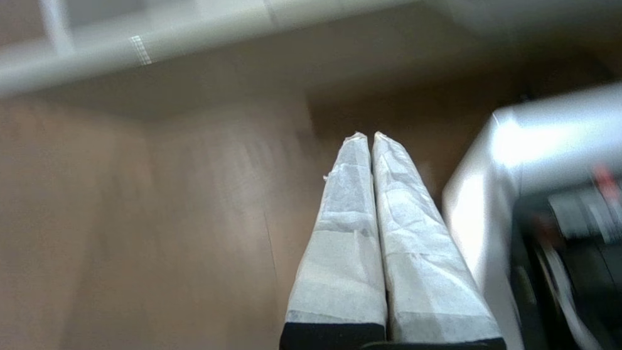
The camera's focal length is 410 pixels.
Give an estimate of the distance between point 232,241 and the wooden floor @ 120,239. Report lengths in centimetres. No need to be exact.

26 cm.

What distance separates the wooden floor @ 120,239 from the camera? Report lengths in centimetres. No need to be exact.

91 cm.

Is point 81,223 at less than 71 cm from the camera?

No.

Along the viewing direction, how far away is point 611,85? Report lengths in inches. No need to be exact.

30 in.

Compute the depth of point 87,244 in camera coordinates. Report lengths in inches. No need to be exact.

36 in.

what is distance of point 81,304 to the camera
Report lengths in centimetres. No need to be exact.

92 cm.

